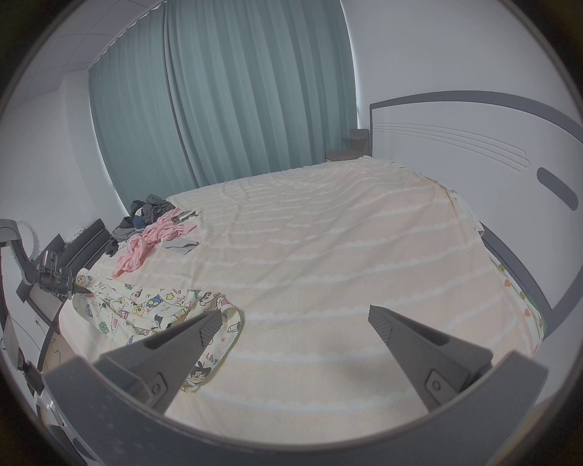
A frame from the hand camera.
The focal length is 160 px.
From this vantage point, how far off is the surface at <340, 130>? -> It's roughly 1377 mm from the lens.
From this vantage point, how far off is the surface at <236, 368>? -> It's roughly 207 mm from the lens.
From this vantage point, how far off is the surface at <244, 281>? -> It's roughly 366 mm from the lens.
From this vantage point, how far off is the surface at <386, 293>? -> It's roughly 265 mm from the lens.
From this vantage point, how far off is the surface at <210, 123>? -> It's roughly 1224 mm from the lens.
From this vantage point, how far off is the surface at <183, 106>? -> It's roughly 1106 mm from the lens.
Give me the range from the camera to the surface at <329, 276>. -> Approximately 331 mm.
